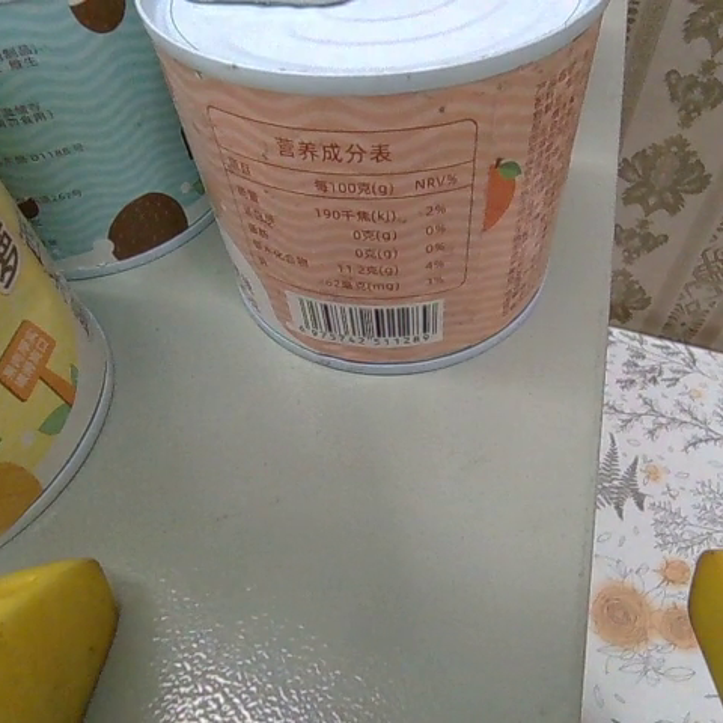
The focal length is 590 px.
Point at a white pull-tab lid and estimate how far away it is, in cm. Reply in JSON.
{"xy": [356, 45], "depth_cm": 7.8}
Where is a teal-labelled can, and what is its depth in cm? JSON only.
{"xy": [54, 82], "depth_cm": 10.4}
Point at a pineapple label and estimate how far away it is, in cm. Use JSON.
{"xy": [8, 390], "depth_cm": 9.3}
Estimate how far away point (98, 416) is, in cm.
11.4
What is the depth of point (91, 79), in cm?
10.7
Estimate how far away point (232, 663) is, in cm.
8.9
